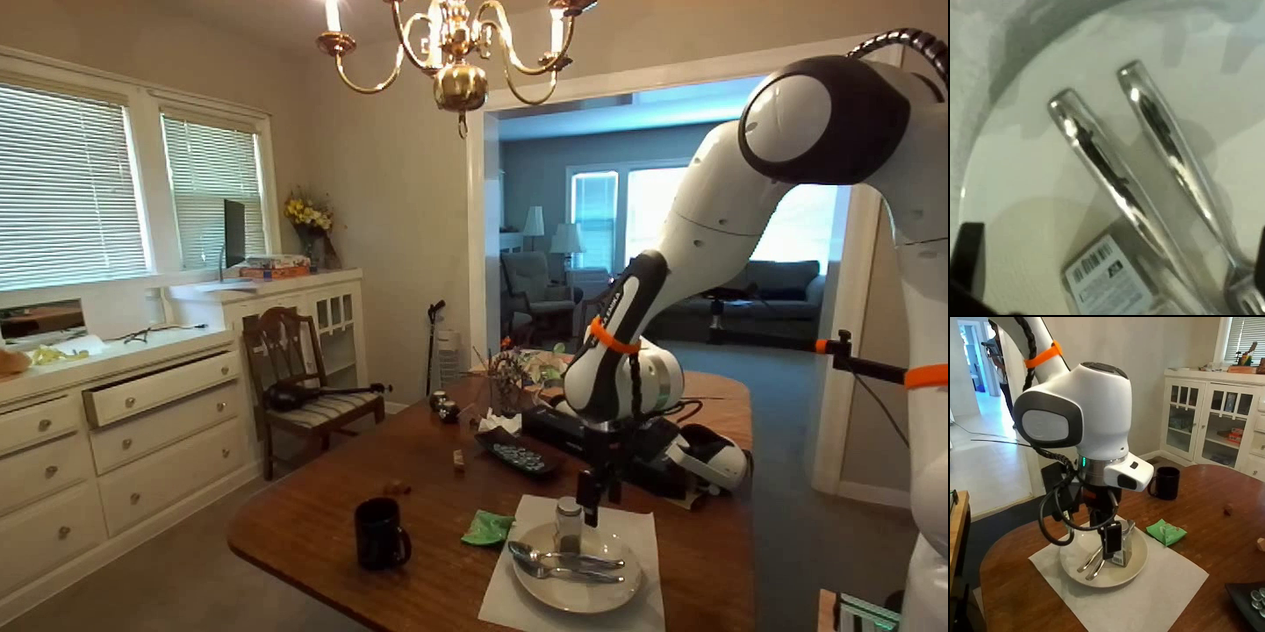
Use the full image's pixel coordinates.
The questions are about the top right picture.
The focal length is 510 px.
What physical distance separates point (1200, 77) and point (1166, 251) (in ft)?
0.283

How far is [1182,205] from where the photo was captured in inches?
10.57

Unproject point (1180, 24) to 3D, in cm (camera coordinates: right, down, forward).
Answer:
(3.1, -5.8, 23.5)

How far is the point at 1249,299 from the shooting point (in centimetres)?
28.1

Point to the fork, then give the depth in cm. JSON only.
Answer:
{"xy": [1186, 167], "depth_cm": 25.8}

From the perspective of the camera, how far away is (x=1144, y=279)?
209 millimetres

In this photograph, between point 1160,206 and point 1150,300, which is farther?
point 1160,206

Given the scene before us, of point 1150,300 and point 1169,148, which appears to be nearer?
point 1150,300

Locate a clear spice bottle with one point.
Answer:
(1110, 289)

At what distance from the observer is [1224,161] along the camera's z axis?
0.881 feet

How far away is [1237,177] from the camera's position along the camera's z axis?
272mm

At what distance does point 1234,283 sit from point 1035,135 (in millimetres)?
134

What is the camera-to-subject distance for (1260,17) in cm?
23.6

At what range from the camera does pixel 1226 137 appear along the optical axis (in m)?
0.265

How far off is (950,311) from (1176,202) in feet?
0.586

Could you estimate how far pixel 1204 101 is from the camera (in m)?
0.257

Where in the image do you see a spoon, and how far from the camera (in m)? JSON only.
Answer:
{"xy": [1106, 167], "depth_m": 0.251}

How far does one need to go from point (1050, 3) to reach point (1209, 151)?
0.347 feet

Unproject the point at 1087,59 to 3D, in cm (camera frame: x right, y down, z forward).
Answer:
(-0.9, -4.3, 22.8)

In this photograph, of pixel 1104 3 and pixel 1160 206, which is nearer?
pixel 1104 3
